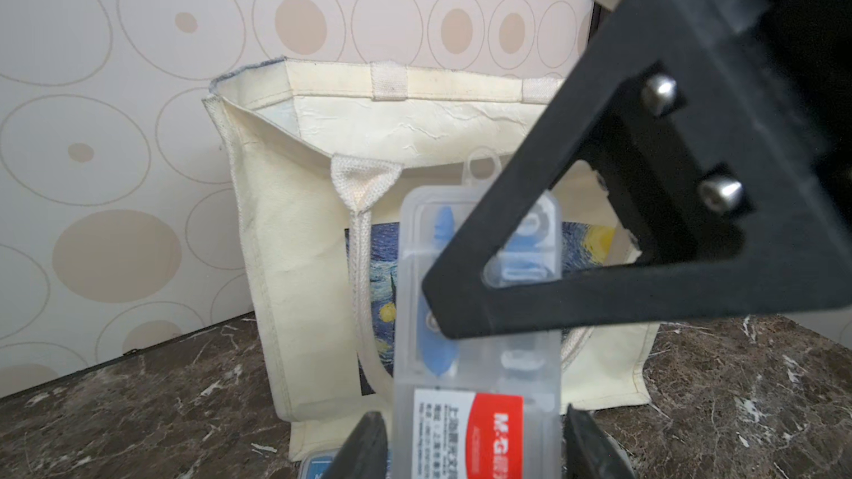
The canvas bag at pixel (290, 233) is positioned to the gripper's left.
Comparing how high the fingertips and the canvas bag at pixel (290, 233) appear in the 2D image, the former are lower.
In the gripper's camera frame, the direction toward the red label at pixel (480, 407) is up.
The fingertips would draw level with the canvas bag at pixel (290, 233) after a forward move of 6 inches.
